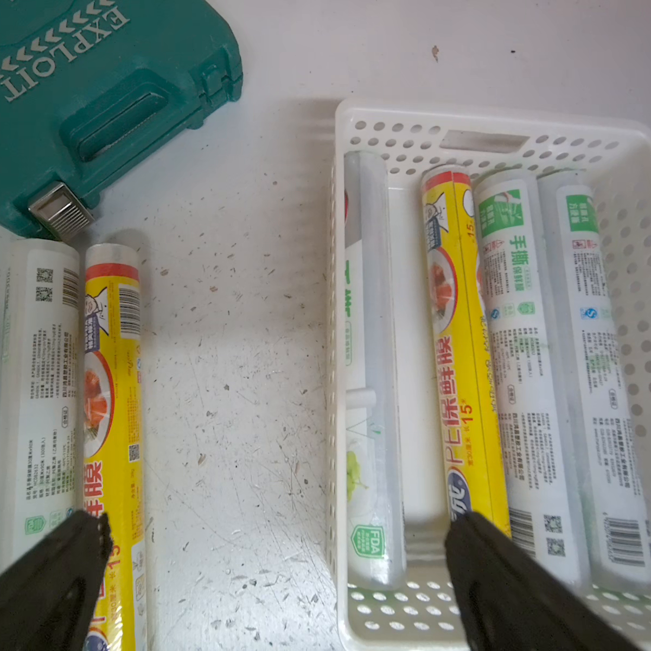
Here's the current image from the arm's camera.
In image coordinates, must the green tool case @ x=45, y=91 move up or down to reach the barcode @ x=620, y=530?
Down.
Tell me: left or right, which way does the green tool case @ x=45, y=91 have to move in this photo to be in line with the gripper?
Right.
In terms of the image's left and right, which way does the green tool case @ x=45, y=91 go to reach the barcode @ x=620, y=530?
Right.
